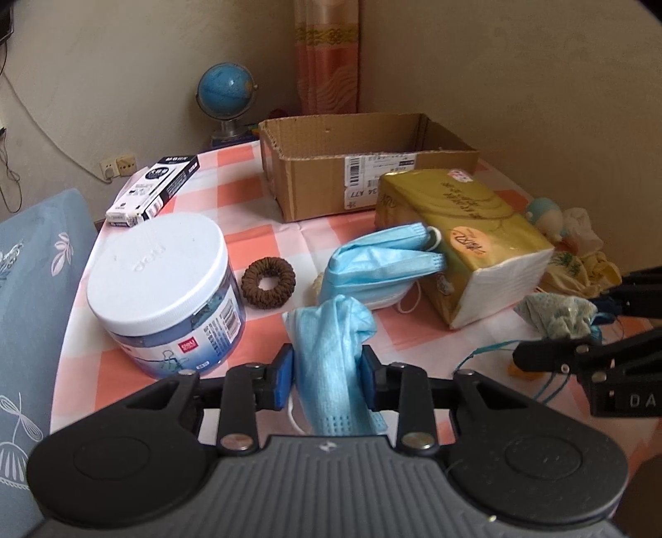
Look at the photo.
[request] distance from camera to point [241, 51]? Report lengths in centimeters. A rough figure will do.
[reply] Roughly 91 centimeters.
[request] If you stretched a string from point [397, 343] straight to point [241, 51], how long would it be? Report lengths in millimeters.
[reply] Roughly 1219 millimeters.
